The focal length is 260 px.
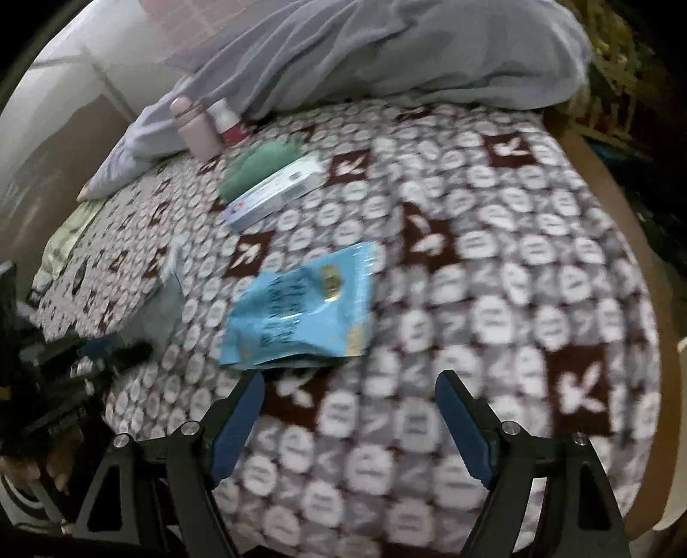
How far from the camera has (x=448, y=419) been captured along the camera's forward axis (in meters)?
0.09

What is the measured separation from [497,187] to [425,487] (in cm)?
21.8

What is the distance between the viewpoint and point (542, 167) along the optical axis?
0.535ft

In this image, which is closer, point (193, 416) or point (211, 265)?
point (193, 416)

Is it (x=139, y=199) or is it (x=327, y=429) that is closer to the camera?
(x=327, y=429)

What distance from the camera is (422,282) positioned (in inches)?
6.30

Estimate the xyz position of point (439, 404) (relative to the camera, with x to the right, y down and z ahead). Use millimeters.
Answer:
(41, 43, 104)

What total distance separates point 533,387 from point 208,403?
22.2 cm

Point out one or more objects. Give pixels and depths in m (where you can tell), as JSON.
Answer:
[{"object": "green cloth", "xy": [258, 165], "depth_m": 0.276}, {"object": "white box", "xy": [275, 193], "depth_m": 0.261}, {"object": "pink bottle", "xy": [193, 129], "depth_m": 0.377}, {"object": "grey duvet", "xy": [387, 52]}, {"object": "small white bottle", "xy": [228, 120], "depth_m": 0.370}, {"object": "crumpled blue packet", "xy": [305, 309]}]

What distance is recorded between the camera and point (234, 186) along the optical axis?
0.959 ft

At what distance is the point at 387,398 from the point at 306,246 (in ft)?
0.49

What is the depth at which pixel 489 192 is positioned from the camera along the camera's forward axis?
17.8 centimetres

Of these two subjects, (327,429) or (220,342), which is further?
(220,342)

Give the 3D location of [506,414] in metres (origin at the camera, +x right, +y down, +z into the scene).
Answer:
(0.079, 0.054, 0.105)

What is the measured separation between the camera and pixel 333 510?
0.11 meters

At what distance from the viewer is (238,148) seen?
15.64 inches

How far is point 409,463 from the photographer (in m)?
0.11

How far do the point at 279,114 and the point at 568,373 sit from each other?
55.9 centimetres
